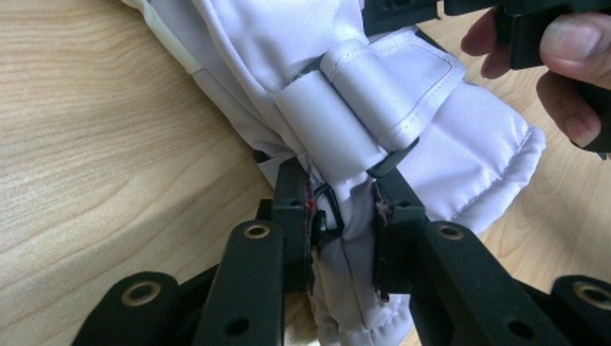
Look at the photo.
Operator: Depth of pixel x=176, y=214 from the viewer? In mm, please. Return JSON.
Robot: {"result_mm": 106}
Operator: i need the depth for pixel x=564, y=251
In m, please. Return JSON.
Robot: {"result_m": 0.209}
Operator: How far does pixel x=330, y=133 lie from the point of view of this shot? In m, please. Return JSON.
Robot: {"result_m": 0.082}
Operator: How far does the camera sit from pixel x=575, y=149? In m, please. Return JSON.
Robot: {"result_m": 0.275}
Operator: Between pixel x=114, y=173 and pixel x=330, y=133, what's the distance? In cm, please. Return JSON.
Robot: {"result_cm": 7.3}
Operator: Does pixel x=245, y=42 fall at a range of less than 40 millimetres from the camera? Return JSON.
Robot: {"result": false}
